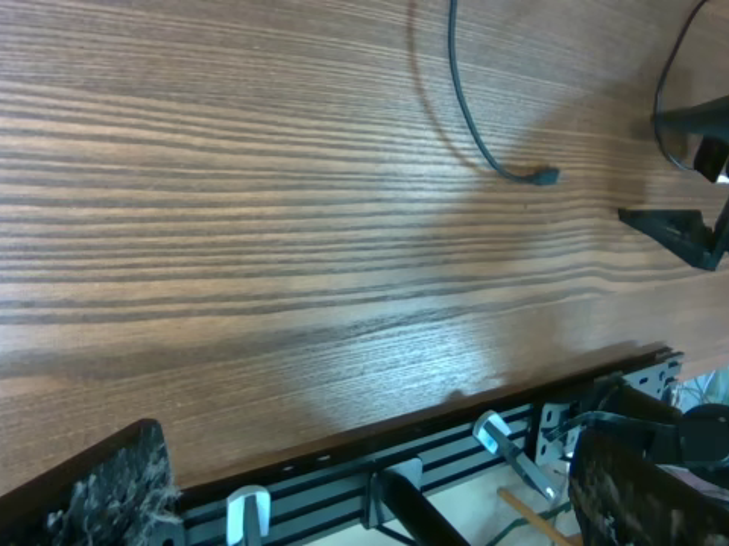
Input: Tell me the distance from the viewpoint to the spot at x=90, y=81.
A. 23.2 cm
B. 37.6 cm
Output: A.
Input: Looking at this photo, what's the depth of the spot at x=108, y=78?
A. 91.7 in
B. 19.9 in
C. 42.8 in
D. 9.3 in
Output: D.
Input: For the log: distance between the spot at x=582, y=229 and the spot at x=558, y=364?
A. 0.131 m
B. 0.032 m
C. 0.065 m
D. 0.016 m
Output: A.
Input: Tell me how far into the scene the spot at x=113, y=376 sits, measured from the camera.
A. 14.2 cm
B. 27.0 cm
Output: B.
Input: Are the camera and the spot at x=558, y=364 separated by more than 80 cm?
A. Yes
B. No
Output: B.
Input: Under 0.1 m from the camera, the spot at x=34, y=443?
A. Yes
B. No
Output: B.
